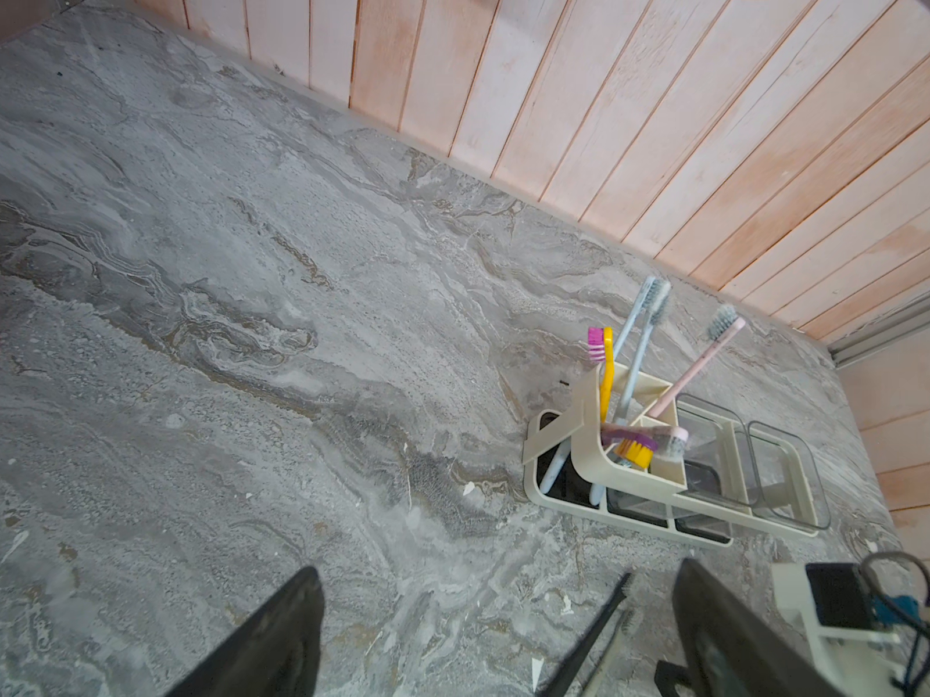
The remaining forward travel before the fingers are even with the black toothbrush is 0.096m.
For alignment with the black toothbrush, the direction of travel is right.
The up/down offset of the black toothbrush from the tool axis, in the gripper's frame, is 0.241m down.
